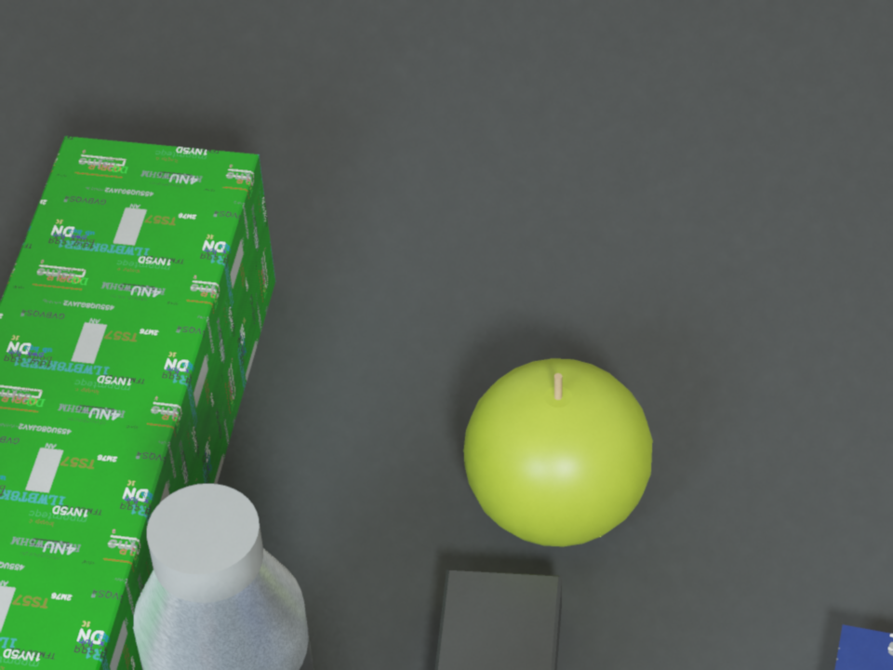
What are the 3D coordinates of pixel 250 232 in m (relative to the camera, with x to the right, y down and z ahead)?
(-0.068, -0.036, 0.826)

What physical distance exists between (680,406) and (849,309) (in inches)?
3.02

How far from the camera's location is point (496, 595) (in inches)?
29.84

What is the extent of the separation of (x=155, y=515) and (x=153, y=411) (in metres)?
0.11

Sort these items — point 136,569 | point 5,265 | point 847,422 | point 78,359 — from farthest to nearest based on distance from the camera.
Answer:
1. point 5,265
2. point 847,422
3. point 78,359
4. point 136,569

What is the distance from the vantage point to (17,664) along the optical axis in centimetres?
69.0

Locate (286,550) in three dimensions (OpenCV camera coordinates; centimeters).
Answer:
(-5.3, 7.2, 79.6)

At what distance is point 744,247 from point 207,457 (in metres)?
0.22

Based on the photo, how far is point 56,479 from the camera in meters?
0.73

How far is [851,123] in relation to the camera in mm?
920

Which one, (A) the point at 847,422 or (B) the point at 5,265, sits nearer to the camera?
(A) the point at 847,422

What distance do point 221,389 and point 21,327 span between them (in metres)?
0.07

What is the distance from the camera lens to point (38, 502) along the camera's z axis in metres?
0.73

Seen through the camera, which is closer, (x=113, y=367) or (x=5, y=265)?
(x=113, y=367)

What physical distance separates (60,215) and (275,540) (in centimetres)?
13.2

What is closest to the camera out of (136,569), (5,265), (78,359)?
(136,569)

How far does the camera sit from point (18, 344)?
771mm

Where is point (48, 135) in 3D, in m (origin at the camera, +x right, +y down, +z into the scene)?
(-0.155, -0.078, 0.931)

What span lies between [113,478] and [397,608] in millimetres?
107

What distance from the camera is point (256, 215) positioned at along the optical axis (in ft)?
2.73

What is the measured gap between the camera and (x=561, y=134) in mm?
921

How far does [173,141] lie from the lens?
92.6 centimetres
